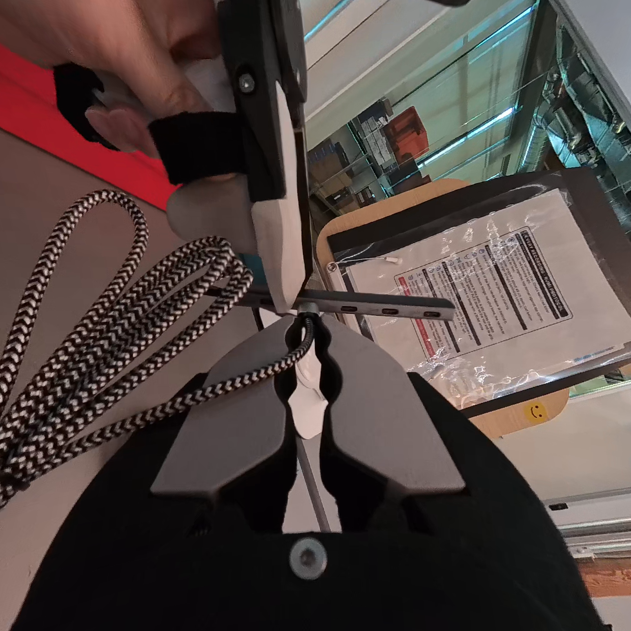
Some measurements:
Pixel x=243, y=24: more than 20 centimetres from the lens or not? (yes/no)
no

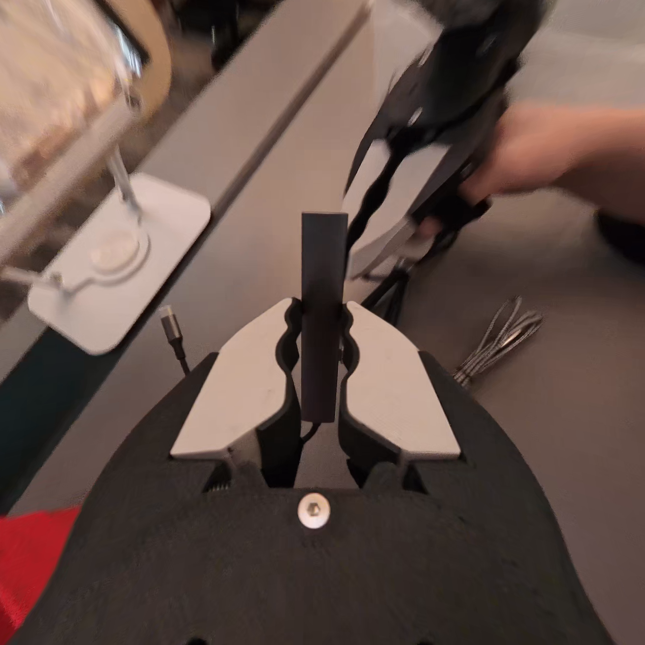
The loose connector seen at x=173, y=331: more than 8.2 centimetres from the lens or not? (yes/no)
yes

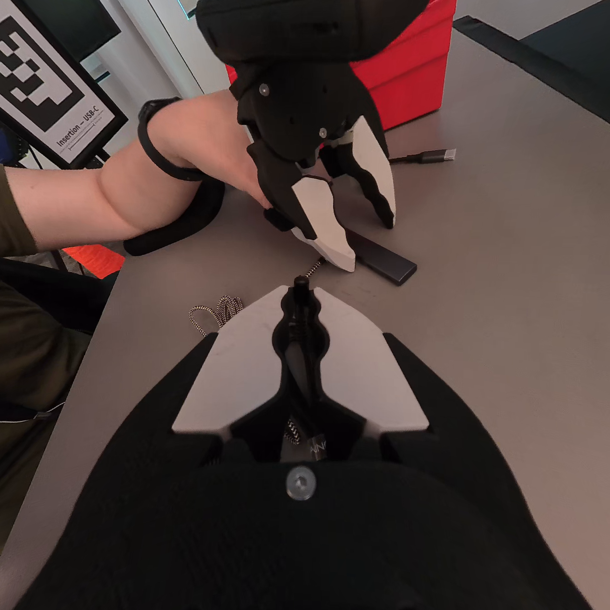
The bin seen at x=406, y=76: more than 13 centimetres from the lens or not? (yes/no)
yes

